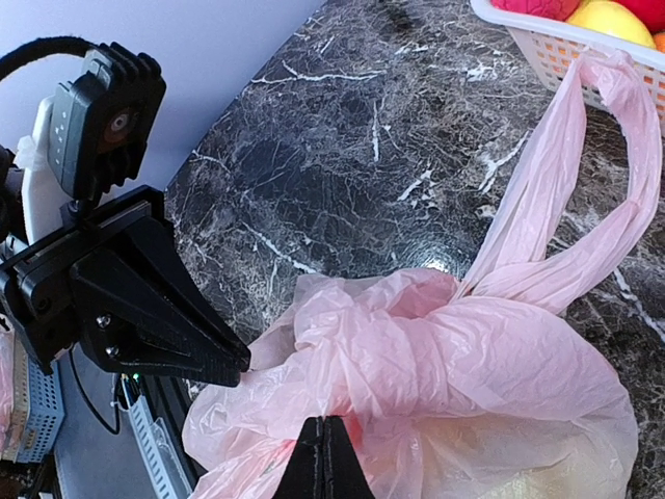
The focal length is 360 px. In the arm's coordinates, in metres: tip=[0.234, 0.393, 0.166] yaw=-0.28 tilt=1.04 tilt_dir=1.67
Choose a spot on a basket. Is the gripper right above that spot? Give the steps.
Basket: pixel (551, 44)
Where the gripper would land: (450, 418)
Offset right in the picture ≈ 0.137 m
Offset up in the picture ≈ 0.205 m
Picture right, in the arm's axes = (cos(yaw), sin(yaw)) = (cos(-0.28), sin(-0.28)) = (0.961, -0.276)
Picture up, in the arm's axes = (-sin(yaw), cos(yaw)) = (0.276, 0.961)
Move = offset right × picture right + offset up × picture up = 0.137 × (0.961, -0.276) + 0.205 × (0.276, 0.961) = (0.188, 0.159) m
Target = tip + move = (0.234, 0.393) + (0.188, 0.159) = (0.422, 0.552) m
Length of the move = √(0.188² + 0.159²) = 0.246 m
Lined up (within 0.02 m)? 0.246 ≥ 0.02, so no
